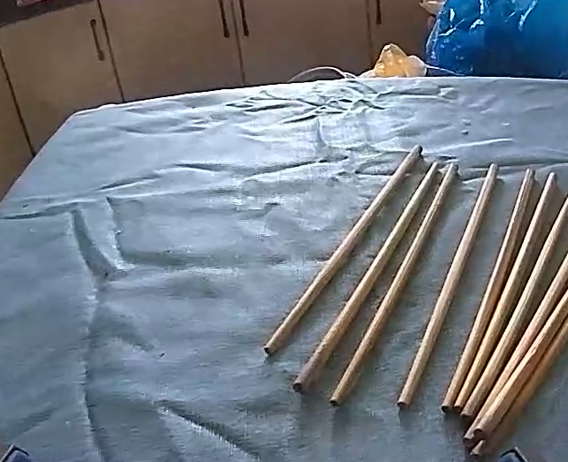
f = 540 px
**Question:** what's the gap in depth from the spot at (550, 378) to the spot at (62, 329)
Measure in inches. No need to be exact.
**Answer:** By about 2 in.

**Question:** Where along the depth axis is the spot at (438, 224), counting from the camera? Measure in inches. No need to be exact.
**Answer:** I'd say 14 in.

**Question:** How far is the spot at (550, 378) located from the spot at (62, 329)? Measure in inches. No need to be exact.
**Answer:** Roughly 11 in in a straight line.

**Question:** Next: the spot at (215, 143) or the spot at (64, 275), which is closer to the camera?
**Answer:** The spot at (64, 275).

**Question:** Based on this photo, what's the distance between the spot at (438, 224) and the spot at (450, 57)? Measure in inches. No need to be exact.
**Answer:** It comes to 22 in.

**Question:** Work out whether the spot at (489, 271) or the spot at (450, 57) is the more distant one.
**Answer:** The spot at (450, 57) lies farther out.

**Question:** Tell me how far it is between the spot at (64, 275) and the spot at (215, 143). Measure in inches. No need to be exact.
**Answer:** Roughly 8 in in a straight line.

